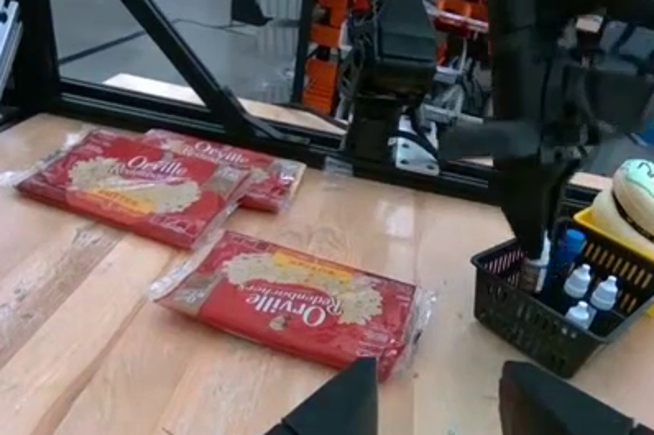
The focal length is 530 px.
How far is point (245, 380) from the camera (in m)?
0.319
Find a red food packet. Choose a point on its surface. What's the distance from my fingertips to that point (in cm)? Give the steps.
Where the fingertips would meet: pixel (437, 378), depth ≈ 10.9 cm
Red food packet: pixel (319, 309), depth ≈ 36.1 cm
Ahead = object depth − fingertip depth = 36.1 − 10.9 = 25.2 cm
Right of the fingertips ≈ -5.5 cm
Down from the fingertips ≈ -0.4 cm
Straight-line distance = √(ahead² + right² + down²) = √(25.2² + (-5.5)² + (-0.4)²) = 25.8 cm
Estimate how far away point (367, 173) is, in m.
0.595
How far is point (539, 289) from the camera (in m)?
0.410
